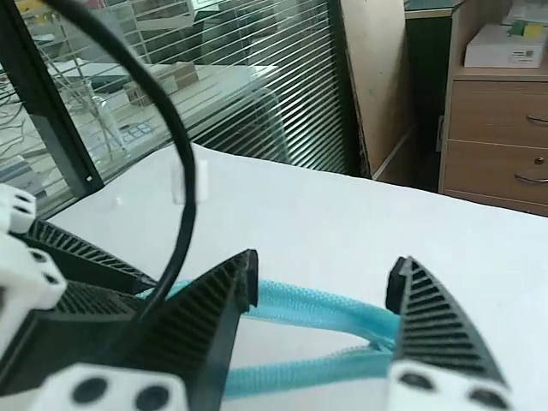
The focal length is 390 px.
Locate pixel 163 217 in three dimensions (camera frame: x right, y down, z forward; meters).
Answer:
(-0.174, 0.018, 0.566)

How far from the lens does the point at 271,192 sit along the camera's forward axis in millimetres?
570

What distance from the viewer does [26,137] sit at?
646mm

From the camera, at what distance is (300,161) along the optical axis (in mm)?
1293

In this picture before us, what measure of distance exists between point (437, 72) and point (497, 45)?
51.8 cm

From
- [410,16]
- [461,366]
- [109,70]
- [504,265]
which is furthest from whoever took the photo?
[410,16]

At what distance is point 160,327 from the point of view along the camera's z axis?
0.09 m

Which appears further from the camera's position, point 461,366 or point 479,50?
point 479,50

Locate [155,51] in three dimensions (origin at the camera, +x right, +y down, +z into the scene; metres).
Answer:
(-0.265, -0.324, 0.814)

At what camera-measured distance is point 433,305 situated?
0.330ft

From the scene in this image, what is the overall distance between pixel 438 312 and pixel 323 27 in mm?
1273

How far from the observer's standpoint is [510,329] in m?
0.34

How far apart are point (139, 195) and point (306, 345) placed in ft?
1.31

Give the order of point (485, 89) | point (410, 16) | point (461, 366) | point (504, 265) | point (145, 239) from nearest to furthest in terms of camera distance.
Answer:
point (461, 366)
point (504, 265)
point (145, 239)
point (485, 89)
point (410, 16)

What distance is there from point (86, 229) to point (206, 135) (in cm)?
44.1

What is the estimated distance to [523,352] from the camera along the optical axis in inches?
12.57

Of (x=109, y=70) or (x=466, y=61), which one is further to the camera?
(x=466, y=61)

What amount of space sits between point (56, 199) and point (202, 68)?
17.30 inches

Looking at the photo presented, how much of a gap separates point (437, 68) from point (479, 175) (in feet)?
1.81

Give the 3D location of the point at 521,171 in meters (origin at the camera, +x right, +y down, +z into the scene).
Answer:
(0.694, -0.099, 1.125)

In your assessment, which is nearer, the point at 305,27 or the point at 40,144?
the point at 40,144

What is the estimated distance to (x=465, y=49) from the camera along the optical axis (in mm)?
1098

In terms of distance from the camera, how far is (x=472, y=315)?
353 millimetres
